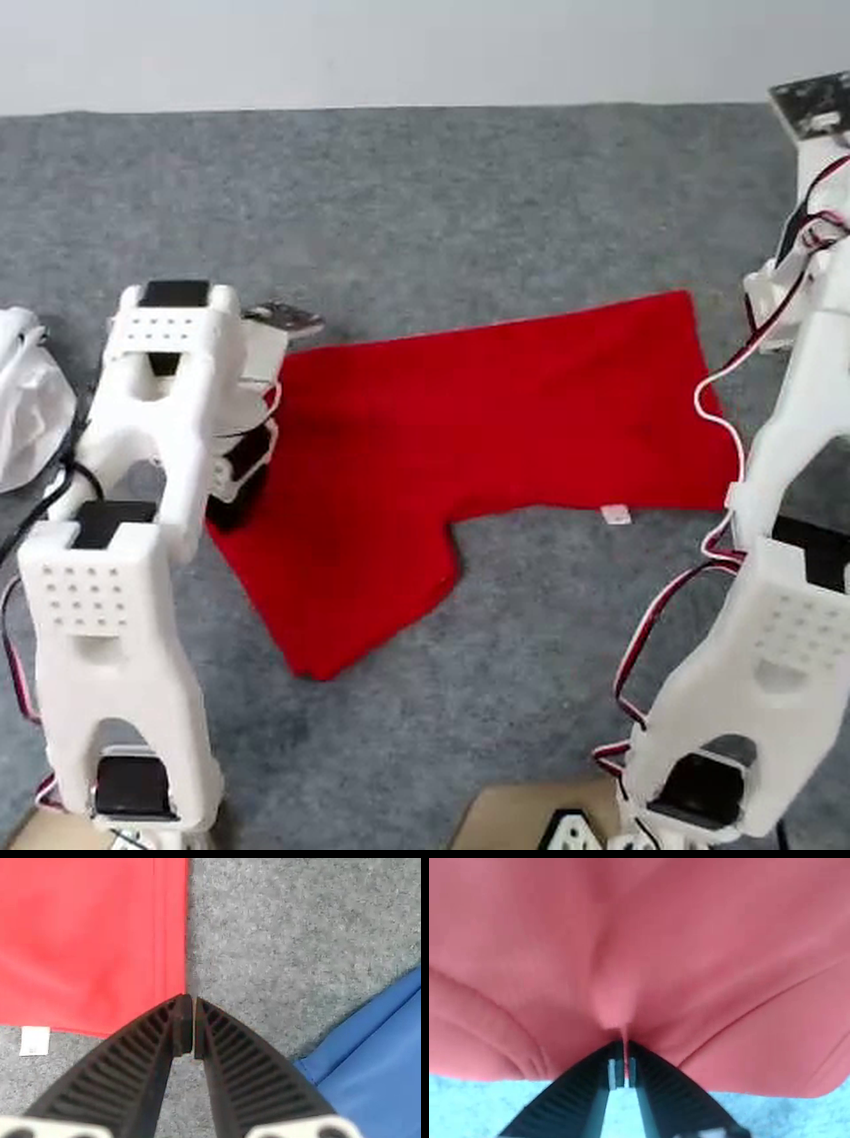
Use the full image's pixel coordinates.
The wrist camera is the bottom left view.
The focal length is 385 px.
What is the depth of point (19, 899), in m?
0.215
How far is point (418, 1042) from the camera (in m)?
0.236
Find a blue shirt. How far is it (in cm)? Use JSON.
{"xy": [416, 1054], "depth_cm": 23.8}
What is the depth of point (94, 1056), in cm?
9.7
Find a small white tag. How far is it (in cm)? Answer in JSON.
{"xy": [34, 1040], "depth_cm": 23.1}
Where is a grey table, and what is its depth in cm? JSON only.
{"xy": [321, 865], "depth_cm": 23.2}
